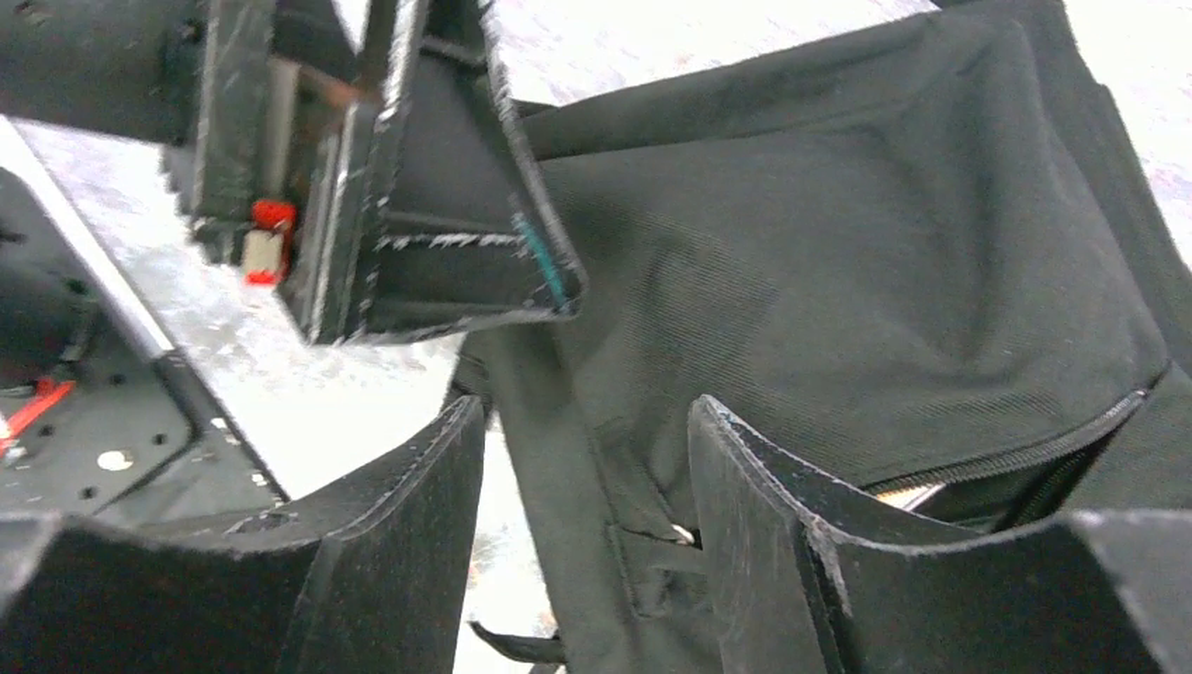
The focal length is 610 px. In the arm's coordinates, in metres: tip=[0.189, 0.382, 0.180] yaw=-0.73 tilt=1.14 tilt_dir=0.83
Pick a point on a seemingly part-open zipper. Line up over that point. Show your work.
Seemingly part-open zipper: at (1042, 455)
Going straight down, the gripper lands at: (583, 434)
Error right in the picture ≈ 0.133 m
Error up in the picture ≈ -0.011 m
Picture right, in the arm's axes = (cos(yaw), sin(yaw)) = (cos(-0.73), sin(-0.73)) = (0.745, -0.667)
Picture up, in the arm's axes = (-sin(yaw), cos(yaw)) = (0.667, 0.745)
Move = error right * picture right + error up * picture up = 0.133 * (0.745, -0.667) + (-0.011) * (0.667, 0.745) = (0.092, -0.097) m
Goal = tip + move = (0.189, 0.382) + (0.092, -0.097) = (0.281, 0.285) m
Distance to move = sqrt(0.092^2 + (-0.097)^2) = 0.134 m
Already lined up (within 0.02 m)? 0.134 >= 0.02, so no
